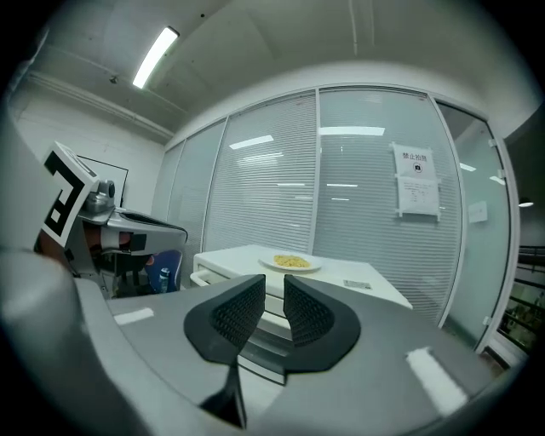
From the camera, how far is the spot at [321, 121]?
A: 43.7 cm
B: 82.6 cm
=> B
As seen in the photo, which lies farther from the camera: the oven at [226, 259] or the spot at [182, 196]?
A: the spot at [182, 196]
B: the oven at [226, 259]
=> A
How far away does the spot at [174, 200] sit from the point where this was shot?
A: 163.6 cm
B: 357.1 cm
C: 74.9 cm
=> A
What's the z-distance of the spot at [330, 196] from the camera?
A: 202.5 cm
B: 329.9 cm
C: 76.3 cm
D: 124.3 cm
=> C
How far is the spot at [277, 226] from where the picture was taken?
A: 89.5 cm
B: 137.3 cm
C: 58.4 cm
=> A
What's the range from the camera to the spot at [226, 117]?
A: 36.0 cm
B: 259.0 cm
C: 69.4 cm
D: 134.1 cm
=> D
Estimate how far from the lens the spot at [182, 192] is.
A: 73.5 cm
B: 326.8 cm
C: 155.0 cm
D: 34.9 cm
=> C
